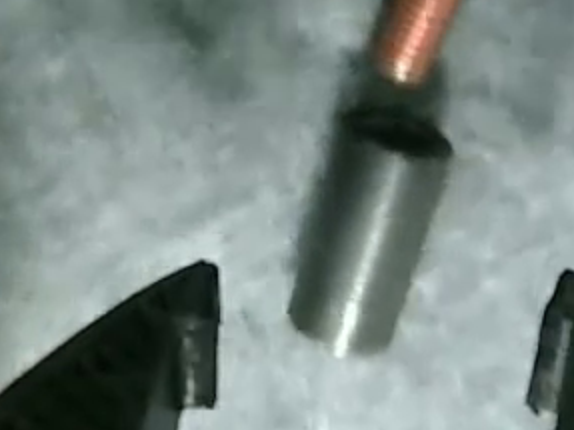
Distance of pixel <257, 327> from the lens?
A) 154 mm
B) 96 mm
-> A
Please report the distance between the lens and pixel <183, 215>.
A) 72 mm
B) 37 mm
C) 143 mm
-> C
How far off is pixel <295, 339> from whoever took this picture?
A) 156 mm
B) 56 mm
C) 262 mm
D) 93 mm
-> A
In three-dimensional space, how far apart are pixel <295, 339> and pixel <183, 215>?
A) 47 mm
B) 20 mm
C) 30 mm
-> C
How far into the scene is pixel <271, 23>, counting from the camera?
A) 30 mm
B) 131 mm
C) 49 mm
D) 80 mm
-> B
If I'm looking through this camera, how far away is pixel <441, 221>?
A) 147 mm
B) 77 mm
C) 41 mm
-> A
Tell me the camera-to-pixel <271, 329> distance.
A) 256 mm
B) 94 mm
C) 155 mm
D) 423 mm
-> C
